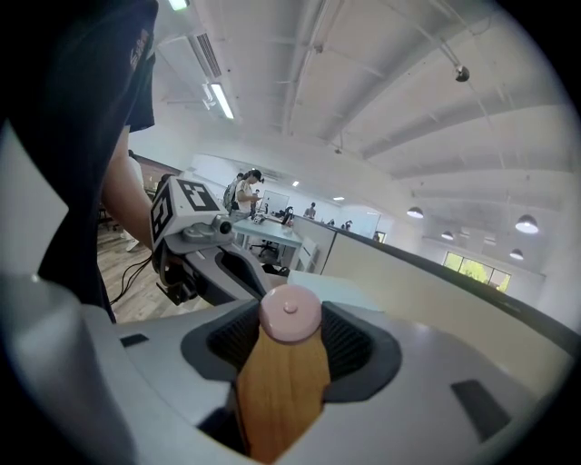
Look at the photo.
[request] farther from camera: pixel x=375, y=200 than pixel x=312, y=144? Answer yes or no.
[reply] Yes
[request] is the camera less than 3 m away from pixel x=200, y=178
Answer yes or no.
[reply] No
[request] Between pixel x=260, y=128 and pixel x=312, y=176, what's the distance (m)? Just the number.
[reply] 2.22
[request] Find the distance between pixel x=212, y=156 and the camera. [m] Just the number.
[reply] 3.71
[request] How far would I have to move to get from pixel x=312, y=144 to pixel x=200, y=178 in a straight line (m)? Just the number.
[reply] 4.04
